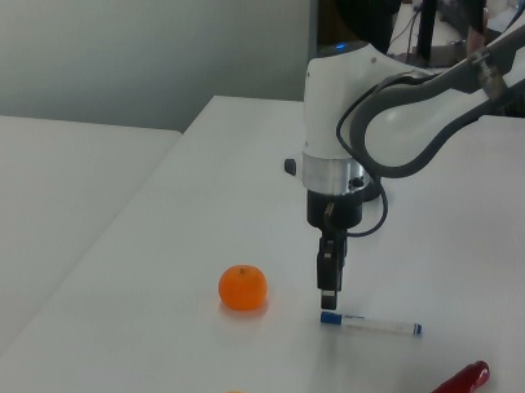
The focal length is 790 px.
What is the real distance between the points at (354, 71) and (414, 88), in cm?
10.2
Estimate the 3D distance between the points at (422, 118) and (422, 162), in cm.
5.2
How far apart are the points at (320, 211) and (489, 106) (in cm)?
26.5
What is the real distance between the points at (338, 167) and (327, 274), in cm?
14.5
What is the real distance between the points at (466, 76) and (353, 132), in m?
0.133
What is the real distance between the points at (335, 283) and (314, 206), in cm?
10.8
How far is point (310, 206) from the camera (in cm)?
105.9
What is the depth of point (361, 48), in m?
0.945
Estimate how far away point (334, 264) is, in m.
1.043
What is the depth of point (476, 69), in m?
0.828
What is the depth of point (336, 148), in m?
0.992
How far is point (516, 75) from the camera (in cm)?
82.0
